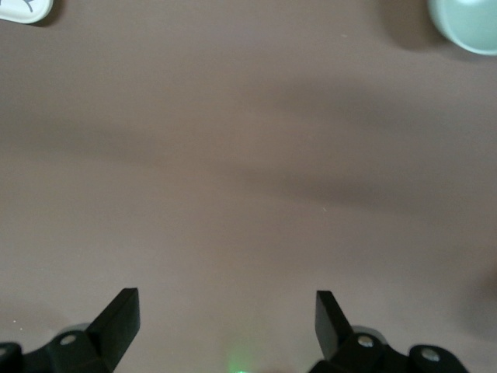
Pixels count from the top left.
(1) In gripper coordinates, how is the white plate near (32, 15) offset from the fingertips?
Solution: 20.5 centimeters to the left, 21.4 centimeters up, 16.1 centimeters forward.
